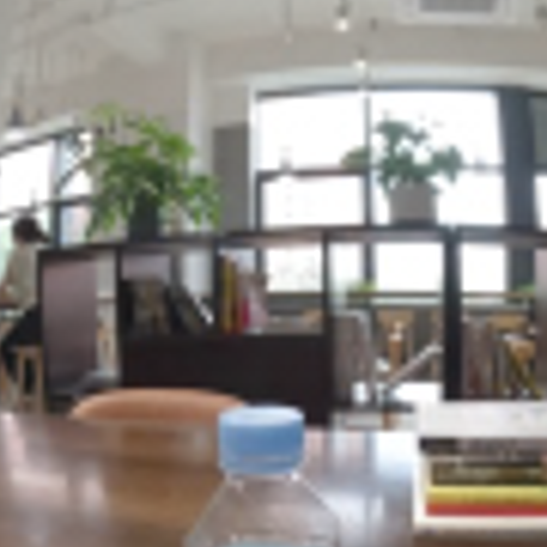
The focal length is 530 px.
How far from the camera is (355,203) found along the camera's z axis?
6.117m

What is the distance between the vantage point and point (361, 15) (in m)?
5.449

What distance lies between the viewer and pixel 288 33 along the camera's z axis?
5.484 metres

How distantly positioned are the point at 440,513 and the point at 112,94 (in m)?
6.609

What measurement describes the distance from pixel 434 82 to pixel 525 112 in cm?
114.6

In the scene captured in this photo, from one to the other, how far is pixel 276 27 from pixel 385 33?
4.059 feet

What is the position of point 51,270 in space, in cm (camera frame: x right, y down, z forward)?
(-87.2, -4.4, 198.2)

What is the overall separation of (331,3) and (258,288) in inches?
177.98

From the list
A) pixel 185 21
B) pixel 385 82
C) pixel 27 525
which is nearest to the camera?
pixel 27 525

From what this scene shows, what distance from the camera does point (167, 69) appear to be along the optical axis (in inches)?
235.66

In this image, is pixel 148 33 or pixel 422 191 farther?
pixel 148 33

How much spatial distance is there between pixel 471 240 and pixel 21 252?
279.0 cm

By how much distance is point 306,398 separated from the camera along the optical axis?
1.638 metres

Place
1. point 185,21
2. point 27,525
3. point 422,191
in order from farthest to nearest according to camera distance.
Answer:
1. point 185,21
2. point 422,191
3. point 27,525

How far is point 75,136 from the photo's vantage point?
588.3cm

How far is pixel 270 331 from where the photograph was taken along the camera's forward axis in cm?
168.7

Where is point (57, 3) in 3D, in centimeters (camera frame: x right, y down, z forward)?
(-216.9, -290.0, 458.4)

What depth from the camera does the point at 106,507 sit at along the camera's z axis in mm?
508

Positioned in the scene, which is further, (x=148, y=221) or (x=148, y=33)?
(x=148, y=33)

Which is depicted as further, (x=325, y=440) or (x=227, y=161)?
(x=227, y=161)

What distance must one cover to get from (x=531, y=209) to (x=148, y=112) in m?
4.557

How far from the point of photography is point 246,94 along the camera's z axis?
639.9 centimetres

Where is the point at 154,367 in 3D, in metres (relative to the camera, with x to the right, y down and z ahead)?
(-0.403, 0.307, 1.750)
